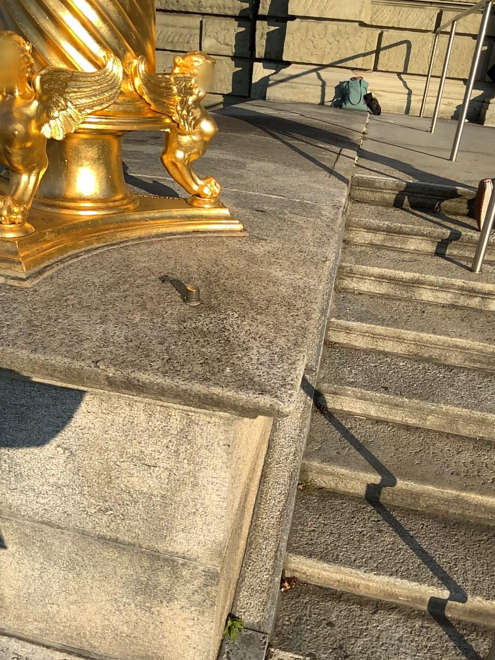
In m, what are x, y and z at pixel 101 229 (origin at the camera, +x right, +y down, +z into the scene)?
(-0.38, -0.26, 1.50)

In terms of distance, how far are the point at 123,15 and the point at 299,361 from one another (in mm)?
932

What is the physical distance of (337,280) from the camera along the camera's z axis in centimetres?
265

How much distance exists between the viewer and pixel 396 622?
5.81ft

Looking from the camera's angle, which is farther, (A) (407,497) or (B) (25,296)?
(A) (407,497)

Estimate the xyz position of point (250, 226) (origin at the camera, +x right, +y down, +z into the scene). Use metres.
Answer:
(0.01, -0.33, 1.82)

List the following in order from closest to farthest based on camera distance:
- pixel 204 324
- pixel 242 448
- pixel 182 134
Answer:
pixel 204 324 → pixel 242 448 → pixel 182 134

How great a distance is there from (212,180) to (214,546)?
1.50 m

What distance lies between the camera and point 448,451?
2.09 m

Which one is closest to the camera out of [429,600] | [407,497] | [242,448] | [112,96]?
[242,448]

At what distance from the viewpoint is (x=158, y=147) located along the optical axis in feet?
8.92

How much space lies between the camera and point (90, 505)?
131cm

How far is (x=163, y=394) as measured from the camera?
1.01 metres

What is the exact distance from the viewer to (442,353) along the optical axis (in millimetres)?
2383

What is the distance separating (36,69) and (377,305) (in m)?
1.71

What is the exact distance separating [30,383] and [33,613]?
721 millimetres

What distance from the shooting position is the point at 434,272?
274 cm

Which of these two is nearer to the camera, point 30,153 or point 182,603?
point 30,153

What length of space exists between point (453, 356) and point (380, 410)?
42 cm

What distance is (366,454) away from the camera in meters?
2.07

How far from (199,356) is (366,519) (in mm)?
1167

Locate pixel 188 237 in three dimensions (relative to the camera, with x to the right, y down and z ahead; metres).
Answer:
(-0.17, -0.27, 1.65)
